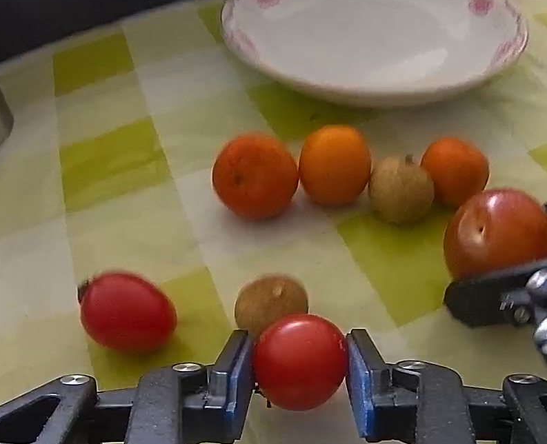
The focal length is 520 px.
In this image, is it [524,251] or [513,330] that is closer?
[524,251]

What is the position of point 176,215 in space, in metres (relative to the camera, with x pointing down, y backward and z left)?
(-0.003, -0.228, 0.043)

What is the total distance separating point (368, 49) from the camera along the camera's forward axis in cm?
29.4

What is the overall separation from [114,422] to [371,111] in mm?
214

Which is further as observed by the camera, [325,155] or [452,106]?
[452,106]

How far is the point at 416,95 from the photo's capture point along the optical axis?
0.225 meters

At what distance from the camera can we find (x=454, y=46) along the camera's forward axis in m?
0.289

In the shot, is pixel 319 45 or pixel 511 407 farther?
pixel 319 45

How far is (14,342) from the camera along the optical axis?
0.611 ft

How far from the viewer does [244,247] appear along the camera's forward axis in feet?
0.701

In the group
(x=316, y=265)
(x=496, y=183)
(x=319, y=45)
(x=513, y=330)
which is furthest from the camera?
(x=319, y=45)

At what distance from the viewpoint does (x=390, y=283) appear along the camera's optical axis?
197 millimetres

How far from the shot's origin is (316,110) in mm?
270

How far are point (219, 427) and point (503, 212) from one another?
0.375 ft

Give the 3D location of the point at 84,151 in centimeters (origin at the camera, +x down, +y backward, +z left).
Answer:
(-3.8, -26.4, 10.2)

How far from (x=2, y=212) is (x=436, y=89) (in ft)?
0.722

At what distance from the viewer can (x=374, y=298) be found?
0.193m

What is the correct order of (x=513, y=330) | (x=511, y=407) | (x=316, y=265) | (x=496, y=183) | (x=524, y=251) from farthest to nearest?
(x=496, y=183), (x=316, y=265), (x=513, y=330), (x=524, y=251), (x=511, y=407)

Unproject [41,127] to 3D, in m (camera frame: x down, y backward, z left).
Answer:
(-0.056, -0.284, 0.140)

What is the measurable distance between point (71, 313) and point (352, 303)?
11.2cm

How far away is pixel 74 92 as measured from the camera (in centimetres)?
30.4

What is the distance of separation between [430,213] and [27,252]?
18.3 cm

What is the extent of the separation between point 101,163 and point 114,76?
0.271 feet
